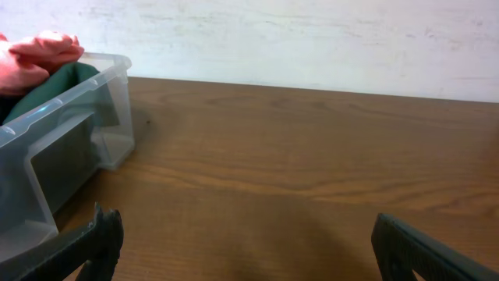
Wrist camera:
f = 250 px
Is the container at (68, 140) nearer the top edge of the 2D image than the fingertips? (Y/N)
Y
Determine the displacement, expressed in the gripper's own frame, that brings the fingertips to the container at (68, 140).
0.198 m left, then 0.044 m down, then 0.177 m forward
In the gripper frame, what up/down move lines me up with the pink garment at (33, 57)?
0.038 m up
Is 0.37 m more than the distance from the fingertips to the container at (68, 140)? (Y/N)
Y
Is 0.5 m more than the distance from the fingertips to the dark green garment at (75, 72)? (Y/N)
Y
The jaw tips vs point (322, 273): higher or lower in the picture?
higher
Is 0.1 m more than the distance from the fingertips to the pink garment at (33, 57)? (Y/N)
N
